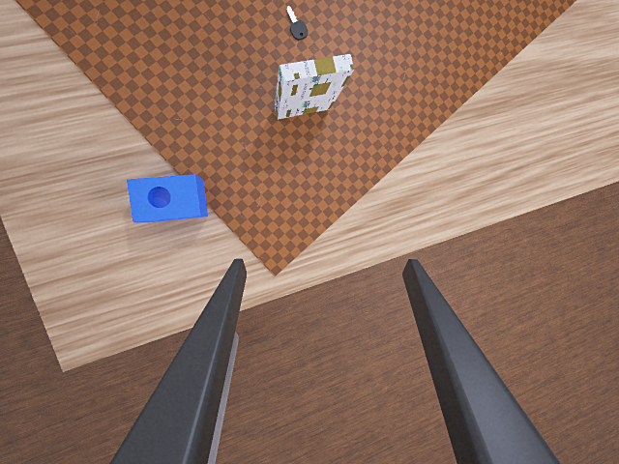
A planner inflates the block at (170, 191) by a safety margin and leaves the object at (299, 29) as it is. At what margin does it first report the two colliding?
20.0 centimeters
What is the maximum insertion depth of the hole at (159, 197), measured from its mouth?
1.1 centimeters
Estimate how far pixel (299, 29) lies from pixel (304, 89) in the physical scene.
11.7 centimeters
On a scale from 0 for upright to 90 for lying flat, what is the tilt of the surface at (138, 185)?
90 degrees
